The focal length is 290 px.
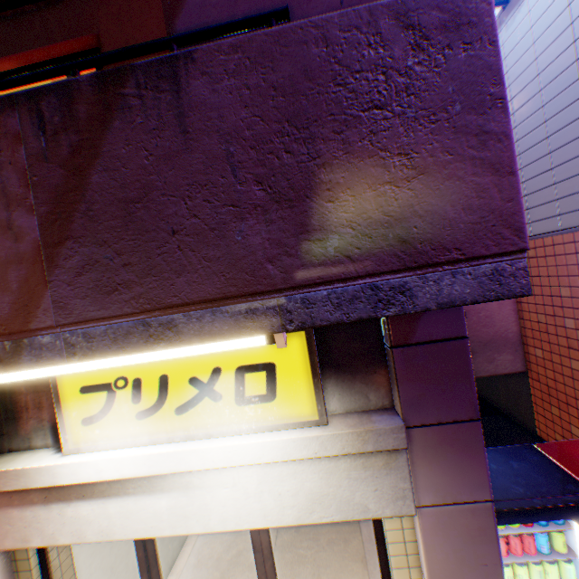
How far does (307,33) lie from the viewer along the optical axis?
1.16 metres

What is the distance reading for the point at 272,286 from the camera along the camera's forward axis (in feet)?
3.95

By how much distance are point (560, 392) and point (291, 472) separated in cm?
652

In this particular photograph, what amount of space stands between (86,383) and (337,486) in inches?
82.2

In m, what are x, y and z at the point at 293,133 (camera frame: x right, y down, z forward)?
(0.02, -0.63, 1.18)

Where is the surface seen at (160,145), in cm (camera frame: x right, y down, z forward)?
(-55, -61, 123)

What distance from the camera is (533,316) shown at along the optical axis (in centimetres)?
617

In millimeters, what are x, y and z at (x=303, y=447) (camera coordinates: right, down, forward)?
(99, 1116, 2047)

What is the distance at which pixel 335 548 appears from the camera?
4727mm

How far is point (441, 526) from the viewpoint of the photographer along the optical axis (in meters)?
2.09

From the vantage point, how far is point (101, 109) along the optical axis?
1.25 metres

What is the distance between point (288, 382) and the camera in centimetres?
215

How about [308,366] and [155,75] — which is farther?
[308,366]

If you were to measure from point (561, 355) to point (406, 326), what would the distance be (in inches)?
227

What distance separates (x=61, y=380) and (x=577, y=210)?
7.32 m

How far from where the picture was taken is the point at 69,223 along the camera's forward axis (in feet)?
4.19

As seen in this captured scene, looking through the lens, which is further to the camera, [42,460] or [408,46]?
[42,460]

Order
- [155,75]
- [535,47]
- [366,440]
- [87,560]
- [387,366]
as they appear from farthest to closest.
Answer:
[535,47] → [87,560] → [387,366] → [366,440] → [155,75]

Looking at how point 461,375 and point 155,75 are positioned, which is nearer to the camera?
point 155,75

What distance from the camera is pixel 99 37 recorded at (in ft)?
8.67

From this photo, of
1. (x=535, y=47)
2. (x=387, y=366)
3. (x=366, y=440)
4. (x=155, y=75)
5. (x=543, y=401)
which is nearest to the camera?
(x=155, y=75)

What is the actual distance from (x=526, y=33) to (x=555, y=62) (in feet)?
3.37

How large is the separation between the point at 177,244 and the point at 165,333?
0.39 meters
